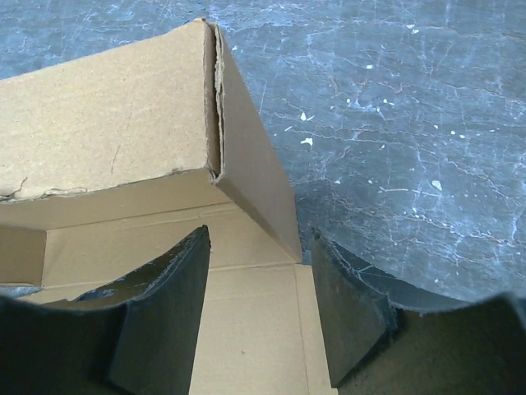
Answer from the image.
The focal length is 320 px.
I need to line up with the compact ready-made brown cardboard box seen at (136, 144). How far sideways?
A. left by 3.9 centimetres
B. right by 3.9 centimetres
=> A
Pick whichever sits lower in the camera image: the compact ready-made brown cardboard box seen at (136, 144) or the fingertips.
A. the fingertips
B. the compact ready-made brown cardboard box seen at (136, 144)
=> A
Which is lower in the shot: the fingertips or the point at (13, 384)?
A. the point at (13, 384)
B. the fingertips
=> A
